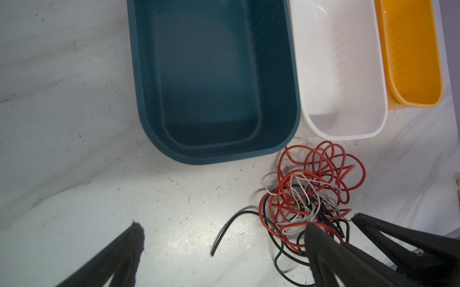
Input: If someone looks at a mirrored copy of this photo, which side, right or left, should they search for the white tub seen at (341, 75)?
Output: left
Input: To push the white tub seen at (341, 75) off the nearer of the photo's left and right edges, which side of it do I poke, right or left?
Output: left
